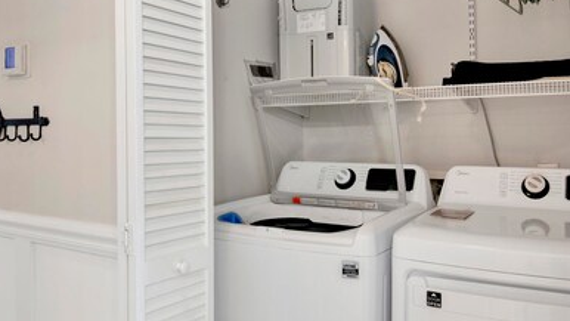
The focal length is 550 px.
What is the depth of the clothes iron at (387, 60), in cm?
228.3
